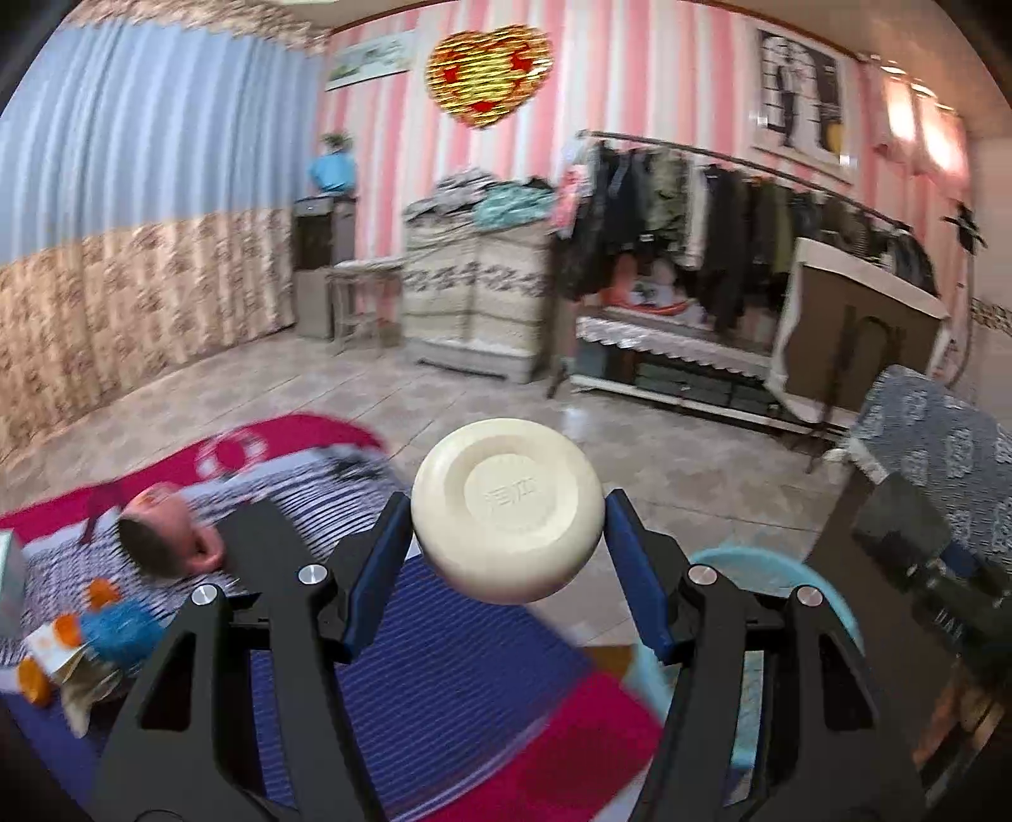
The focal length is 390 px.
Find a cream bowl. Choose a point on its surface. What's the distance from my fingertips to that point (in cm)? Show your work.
Where the fingertips would meet: at (505, 504), depth ≈ 13.1 cm
Cream bowl: at (506, 509), depth ≈ 10.9 cm
Forward = object depth - fingertip depth = 10.9 - 13.1 = -2.2 cm
Right of the fingertips ≈ 0.0 cm
Down from the fingertips ≈ -0.4 cm
Total distance = sqrt(forward^2 + right^2 + down^2) = sqrt((-2.2)^2 + 0.0^2 + (-0.4)^2) = 2.2 cm
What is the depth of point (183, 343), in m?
1.817
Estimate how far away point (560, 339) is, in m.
2.156
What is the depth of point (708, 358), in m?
1.720
